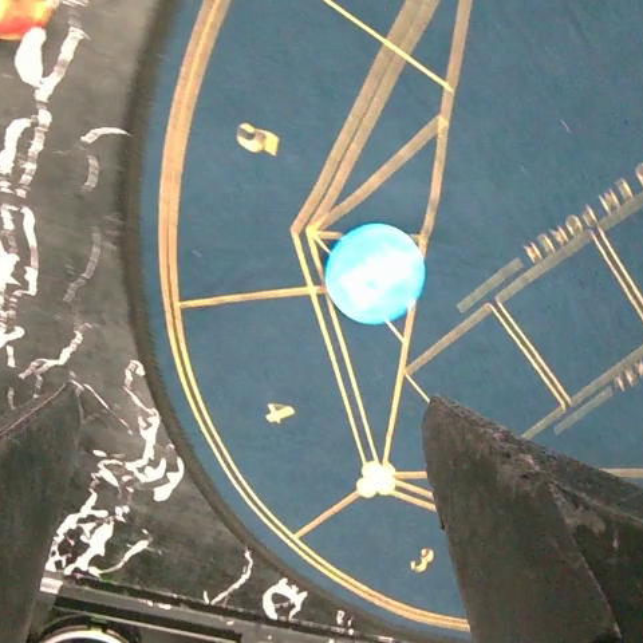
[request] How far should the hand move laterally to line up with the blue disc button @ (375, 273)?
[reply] right 6.3 centimetres
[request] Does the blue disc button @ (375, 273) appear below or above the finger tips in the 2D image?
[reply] above
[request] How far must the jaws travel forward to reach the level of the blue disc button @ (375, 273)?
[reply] about 12.7 centimetres
